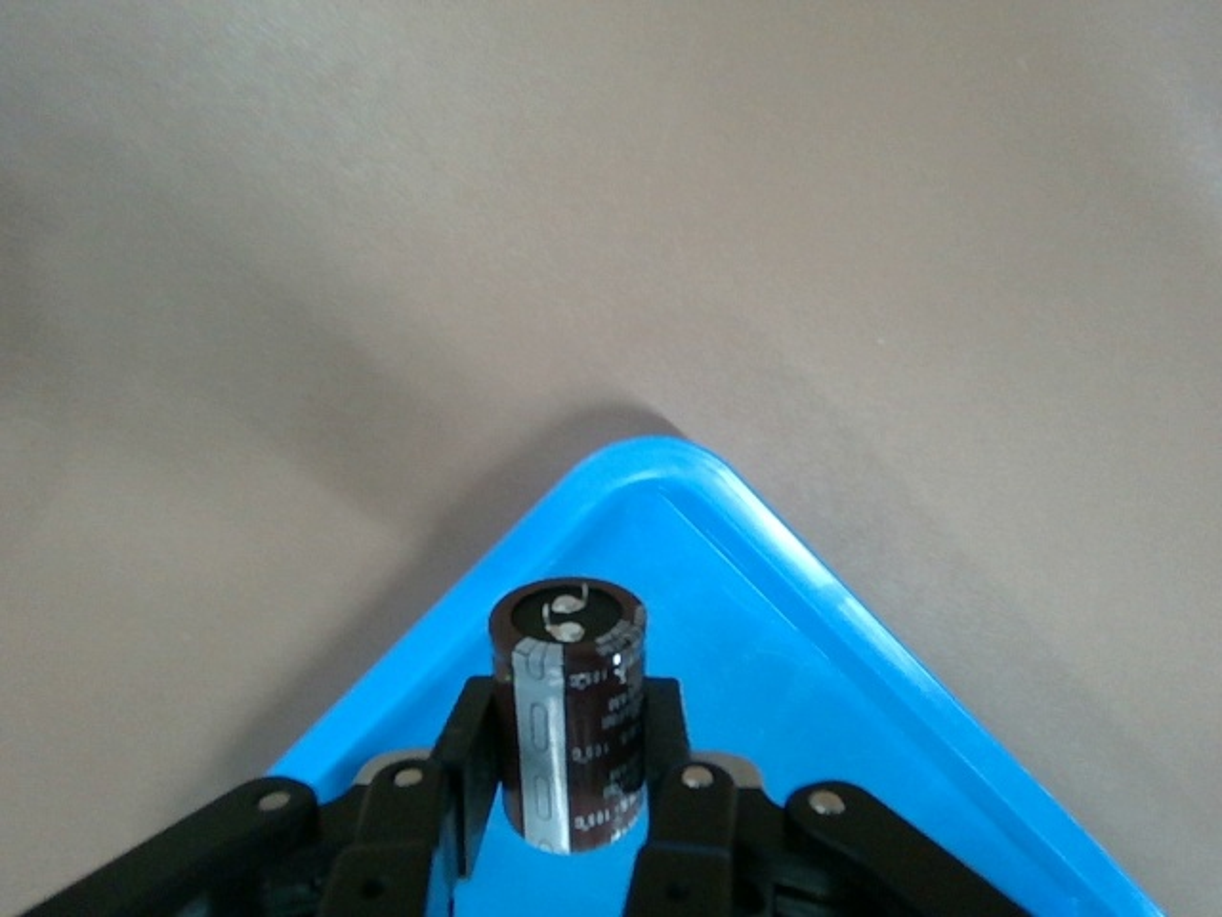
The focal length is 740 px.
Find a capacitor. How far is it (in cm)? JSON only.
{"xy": [566, 635], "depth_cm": 13.2}
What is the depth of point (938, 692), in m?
0.259
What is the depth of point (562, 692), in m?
0.127
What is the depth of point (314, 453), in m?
0.255
